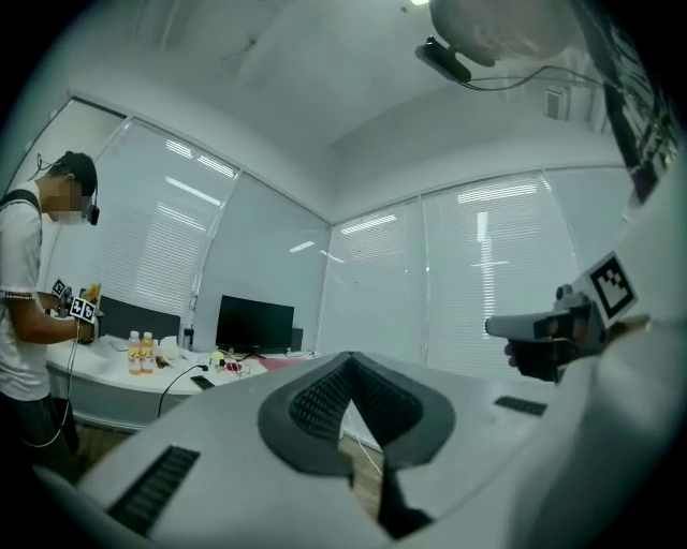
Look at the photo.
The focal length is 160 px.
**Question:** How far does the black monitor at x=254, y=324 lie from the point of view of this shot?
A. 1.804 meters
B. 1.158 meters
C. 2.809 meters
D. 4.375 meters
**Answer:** B

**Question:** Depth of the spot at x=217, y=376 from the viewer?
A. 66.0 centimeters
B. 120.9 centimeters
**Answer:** A

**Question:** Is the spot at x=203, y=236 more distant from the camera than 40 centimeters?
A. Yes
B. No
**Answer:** A

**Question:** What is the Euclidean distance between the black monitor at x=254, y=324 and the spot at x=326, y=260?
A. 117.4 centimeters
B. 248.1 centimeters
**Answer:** A

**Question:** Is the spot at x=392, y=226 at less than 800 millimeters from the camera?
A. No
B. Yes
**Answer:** A

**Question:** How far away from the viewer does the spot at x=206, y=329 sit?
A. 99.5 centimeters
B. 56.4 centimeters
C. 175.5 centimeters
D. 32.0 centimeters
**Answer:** A

